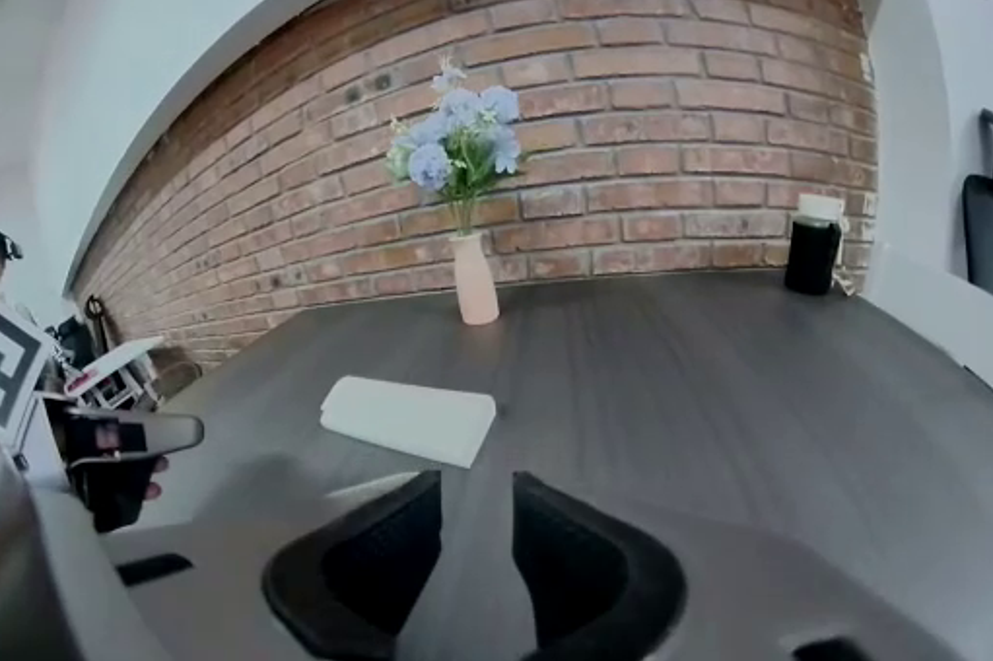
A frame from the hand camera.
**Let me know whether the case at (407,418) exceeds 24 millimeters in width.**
yes

